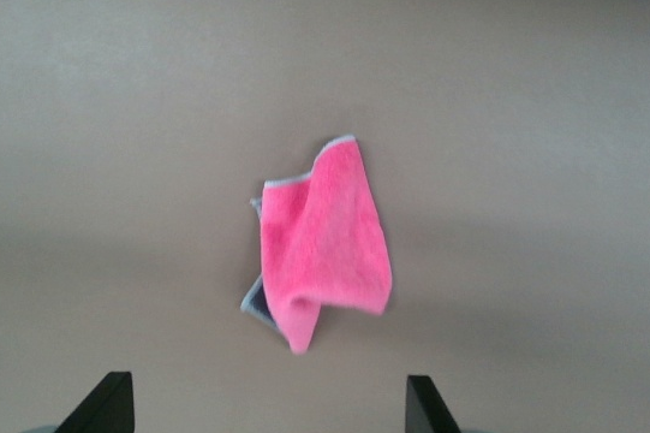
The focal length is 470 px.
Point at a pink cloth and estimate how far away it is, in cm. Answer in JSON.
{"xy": [323, 249], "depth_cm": 38.0}
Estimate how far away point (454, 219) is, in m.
0.424
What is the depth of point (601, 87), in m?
0.399
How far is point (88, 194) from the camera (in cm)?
42.5
